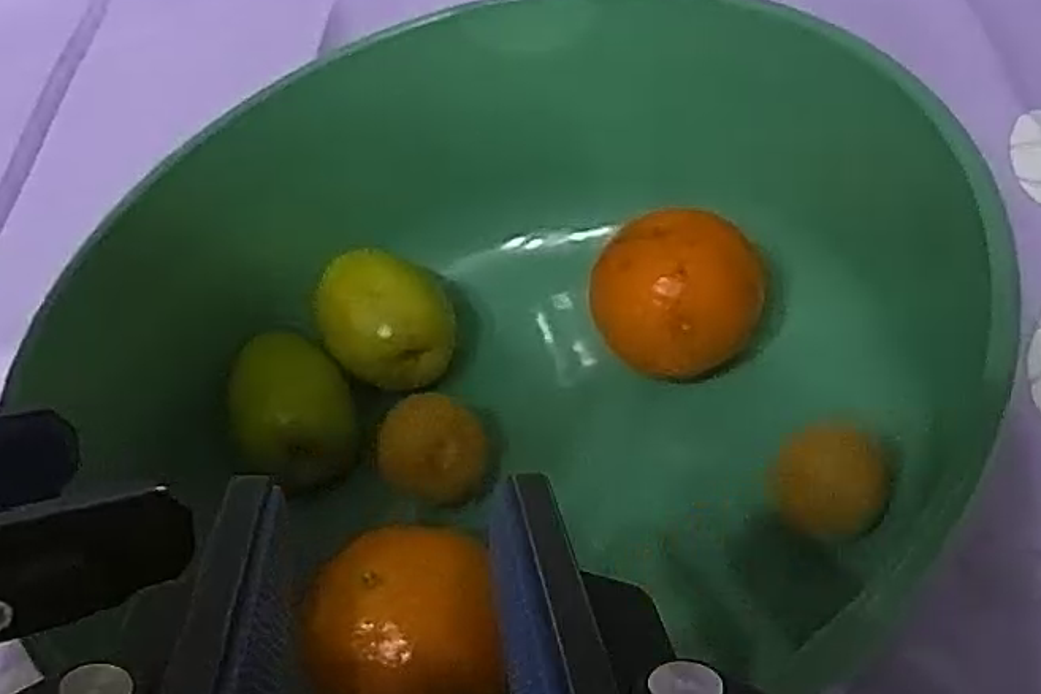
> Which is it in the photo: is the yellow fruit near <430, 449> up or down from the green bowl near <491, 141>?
down
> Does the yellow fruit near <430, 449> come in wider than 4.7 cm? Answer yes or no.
no
